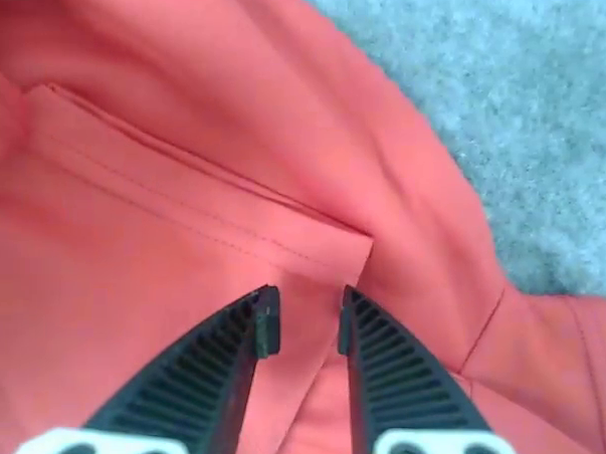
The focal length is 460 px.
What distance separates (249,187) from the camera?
0.497 ft

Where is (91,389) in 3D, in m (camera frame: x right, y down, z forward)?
(-0.070, 0.054, 0.151)

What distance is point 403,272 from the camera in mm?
155

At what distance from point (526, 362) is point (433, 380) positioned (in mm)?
91

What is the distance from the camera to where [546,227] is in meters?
0.16

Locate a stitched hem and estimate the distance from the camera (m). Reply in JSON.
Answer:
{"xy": [212, 202], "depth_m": 0.151}

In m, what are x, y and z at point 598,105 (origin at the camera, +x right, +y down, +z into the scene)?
(0.096, -0.040, 0.149)

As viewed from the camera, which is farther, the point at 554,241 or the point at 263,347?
the point at 554,241

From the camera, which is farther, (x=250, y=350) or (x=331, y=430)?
(x=331, y=430)

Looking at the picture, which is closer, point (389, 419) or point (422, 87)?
point (389, 419)

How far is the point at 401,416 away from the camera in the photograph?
8.4cm

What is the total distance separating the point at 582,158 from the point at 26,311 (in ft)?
0.62

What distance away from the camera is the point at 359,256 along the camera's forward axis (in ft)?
0.49

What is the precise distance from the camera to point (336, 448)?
0.15 metres

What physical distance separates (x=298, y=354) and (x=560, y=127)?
4.50 inches

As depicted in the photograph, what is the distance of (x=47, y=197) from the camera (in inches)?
5.90

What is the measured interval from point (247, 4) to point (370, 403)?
4.51 inches

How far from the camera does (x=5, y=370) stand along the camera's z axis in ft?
0.49
